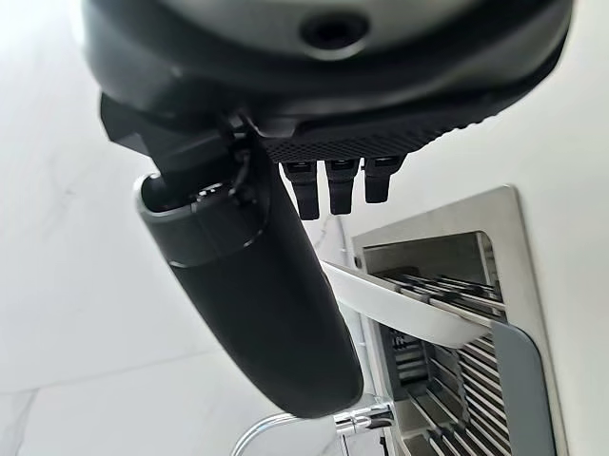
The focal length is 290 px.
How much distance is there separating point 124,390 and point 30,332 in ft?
0.70

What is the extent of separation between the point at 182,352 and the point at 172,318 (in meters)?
0.07

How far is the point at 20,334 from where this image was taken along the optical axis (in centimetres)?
54.6

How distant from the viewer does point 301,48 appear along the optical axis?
0.04m

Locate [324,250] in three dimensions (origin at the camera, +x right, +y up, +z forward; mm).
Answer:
(43, -27, 603)

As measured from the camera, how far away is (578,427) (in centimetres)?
16.1

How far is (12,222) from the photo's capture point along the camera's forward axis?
557 mm

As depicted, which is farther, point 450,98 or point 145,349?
point 145,349

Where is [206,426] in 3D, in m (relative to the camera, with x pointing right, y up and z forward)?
(-0.194, -0.375, 0.565)

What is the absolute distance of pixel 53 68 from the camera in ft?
1.90

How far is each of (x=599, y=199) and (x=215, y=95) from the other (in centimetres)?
18.2

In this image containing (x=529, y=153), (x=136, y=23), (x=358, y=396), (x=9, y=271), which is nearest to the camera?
(x=136, y=23)

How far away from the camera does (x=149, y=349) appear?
1.843 ft

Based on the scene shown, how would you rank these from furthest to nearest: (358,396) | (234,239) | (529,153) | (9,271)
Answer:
(9,271) > (529,153) > (358,396) > (234,239)

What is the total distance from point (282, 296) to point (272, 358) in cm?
1.9

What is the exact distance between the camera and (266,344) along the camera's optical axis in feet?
0.24

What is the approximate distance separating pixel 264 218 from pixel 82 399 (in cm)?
71.8

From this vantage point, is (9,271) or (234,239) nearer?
(234,239)

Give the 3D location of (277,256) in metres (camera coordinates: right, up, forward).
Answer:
(-0.006, -0.005, 0.067)

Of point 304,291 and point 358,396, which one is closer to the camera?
point 304,291

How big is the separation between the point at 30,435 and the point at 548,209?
2.864 ft

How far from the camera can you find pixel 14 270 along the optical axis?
551 millimetres

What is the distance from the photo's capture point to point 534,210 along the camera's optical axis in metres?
0.17
